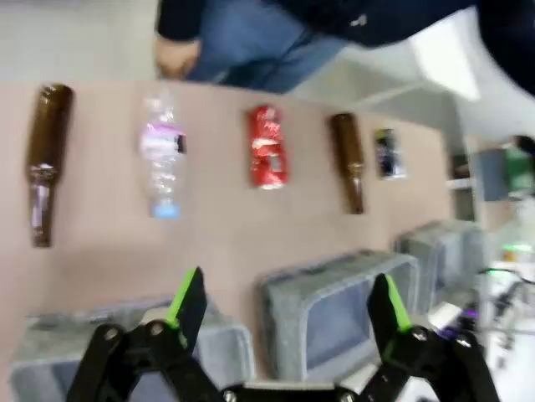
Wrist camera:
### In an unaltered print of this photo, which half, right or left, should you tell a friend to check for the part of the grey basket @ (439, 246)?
right

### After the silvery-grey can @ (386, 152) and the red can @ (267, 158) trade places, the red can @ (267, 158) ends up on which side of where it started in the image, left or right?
right

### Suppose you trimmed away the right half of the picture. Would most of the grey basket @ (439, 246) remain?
no

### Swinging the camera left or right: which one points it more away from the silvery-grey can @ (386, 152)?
left

